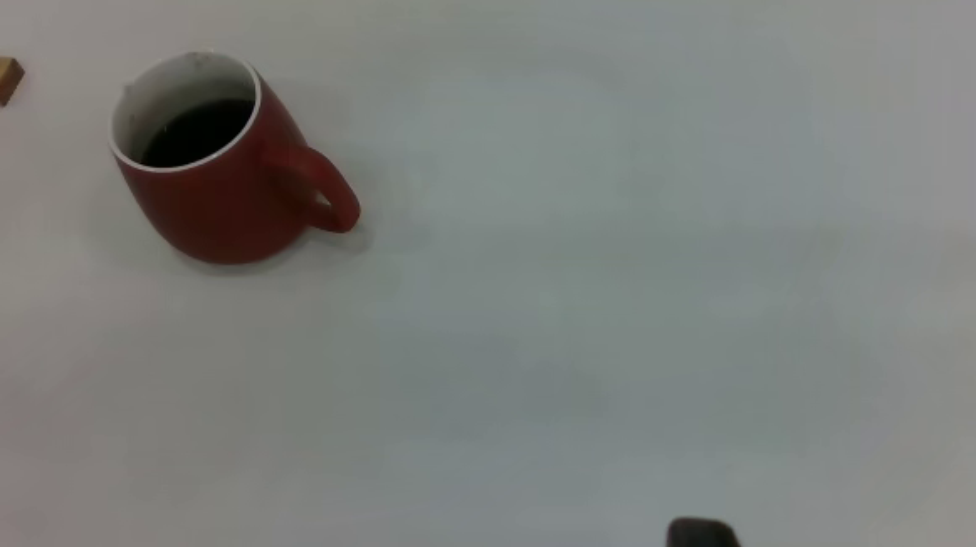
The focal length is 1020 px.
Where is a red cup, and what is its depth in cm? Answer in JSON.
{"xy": [212, 183], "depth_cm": 50.4}
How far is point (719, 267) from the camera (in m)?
0.540
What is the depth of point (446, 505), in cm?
48.9
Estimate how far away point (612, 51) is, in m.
0.618
